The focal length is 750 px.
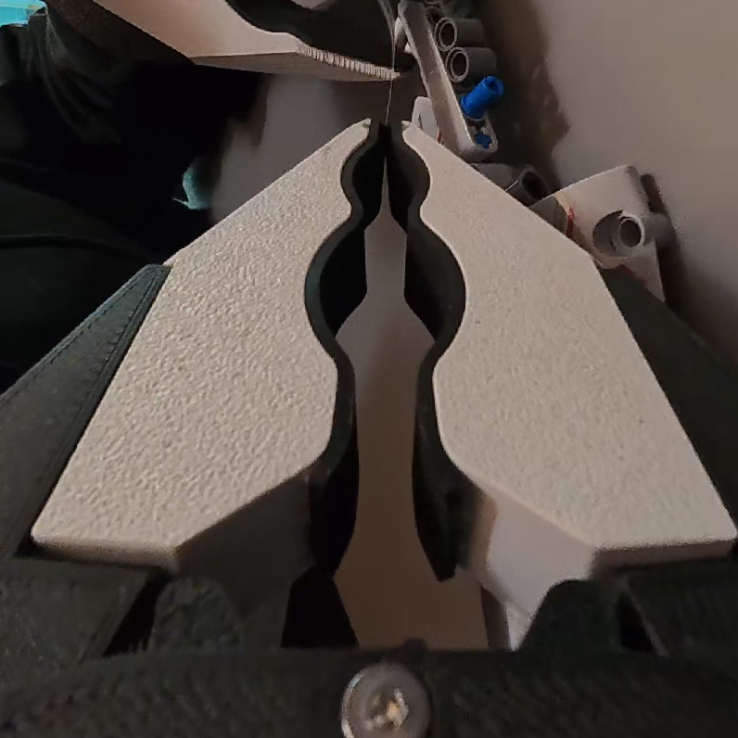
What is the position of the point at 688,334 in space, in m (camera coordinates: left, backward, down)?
(-0.037, -0.086, -0.005)

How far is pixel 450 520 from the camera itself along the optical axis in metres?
0.078

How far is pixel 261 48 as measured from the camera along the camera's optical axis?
167 millimetres

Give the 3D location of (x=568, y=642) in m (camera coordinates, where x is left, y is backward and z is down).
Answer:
(-0.015, -0.063, 0.019)

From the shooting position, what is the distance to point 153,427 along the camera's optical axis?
0.078 metres

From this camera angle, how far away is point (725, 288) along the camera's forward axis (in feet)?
0.401

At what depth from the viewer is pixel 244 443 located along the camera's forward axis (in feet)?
0.250

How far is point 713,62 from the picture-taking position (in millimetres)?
115

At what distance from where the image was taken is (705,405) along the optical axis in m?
0.079

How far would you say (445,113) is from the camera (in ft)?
0.493

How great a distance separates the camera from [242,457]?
0.247 ft
